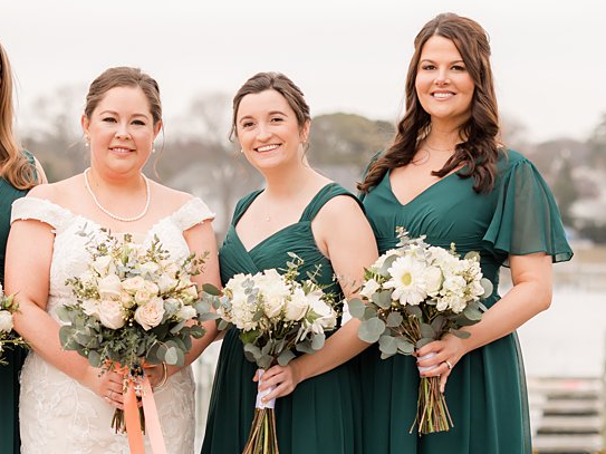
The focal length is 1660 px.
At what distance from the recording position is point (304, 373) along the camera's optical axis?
210 inches

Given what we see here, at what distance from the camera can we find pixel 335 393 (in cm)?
547

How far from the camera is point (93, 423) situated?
5303 mm

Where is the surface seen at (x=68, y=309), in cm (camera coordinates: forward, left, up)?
(499, 71, -25)

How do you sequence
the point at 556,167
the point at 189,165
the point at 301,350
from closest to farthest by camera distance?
1. the point at 301,350
2. the point at 189,165
3. the point at 556,167

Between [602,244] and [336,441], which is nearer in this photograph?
[336,441]

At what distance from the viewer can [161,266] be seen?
498 centimetres

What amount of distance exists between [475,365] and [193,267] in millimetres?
1058

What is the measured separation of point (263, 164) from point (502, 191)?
0.78m

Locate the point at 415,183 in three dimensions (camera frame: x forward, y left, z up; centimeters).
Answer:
(561, -37, 14)

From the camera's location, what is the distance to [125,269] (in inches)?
194

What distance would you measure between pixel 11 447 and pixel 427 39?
1923mm

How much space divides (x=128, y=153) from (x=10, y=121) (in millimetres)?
564

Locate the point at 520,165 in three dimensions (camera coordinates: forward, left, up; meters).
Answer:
(5.54, -0.71, 0.20)

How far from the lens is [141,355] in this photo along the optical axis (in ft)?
16.4

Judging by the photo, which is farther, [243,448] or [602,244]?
[602,244]

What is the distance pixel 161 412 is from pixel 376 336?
774 millimetres

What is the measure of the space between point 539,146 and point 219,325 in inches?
1366

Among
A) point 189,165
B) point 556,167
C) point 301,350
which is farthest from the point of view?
point 556,167

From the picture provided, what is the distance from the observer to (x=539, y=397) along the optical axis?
115 ft

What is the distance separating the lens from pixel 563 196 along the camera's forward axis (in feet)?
127

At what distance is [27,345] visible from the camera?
537cm

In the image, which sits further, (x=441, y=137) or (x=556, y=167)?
(x=556, y=167)
